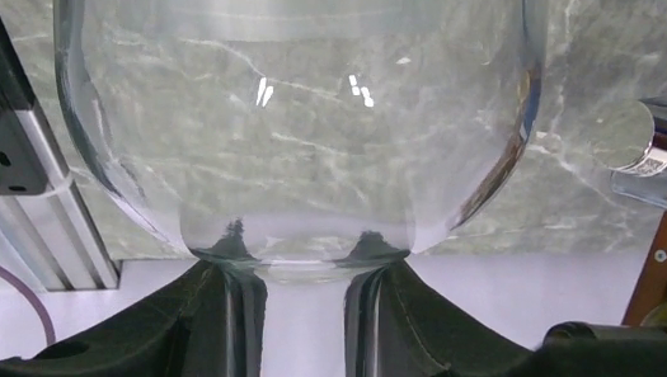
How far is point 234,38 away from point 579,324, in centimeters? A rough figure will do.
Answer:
roughly 26 cm
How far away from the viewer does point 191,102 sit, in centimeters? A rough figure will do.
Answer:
I'd estimate 10 cm.
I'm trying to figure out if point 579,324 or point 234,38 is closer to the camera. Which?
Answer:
Point 234,38, I think.
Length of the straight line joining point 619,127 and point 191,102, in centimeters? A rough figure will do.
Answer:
It comes to 23 cm.
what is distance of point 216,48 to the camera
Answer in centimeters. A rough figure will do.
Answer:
About 9 cm from the camera.
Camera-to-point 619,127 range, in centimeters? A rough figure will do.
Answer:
26 cm, roughly.
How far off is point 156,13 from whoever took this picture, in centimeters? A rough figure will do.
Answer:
9 cm or so.
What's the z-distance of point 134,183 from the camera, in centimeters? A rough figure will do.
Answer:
Estimated at 10 cm.
